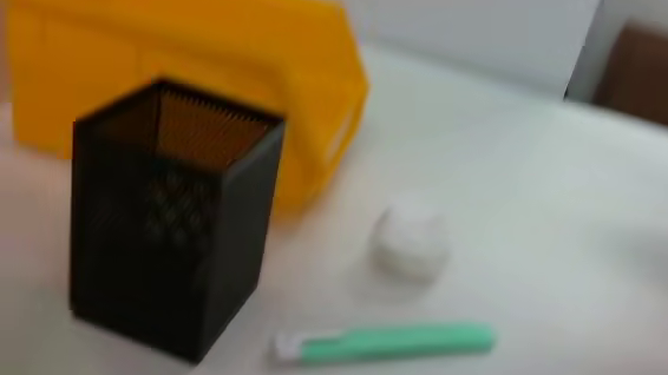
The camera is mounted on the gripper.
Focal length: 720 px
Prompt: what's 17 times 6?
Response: 102

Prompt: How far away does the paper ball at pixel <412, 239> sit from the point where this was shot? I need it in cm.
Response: It's about 43.8 centimeters away.

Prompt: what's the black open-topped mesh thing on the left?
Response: a mesh pen holder

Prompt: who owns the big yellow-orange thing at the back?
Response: Can't tell who owns it from a photo.

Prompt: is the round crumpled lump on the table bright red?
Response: No, the lump is white.

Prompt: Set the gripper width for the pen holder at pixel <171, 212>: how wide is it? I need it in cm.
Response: It measures about 9.6 centimeters.

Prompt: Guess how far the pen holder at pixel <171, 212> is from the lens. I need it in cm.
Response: The camera is 31.2 centimeters from the pen holder at pixel <171, 212>.

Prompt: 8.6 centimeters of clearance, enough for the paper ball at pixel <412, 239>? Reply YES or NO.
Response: YES

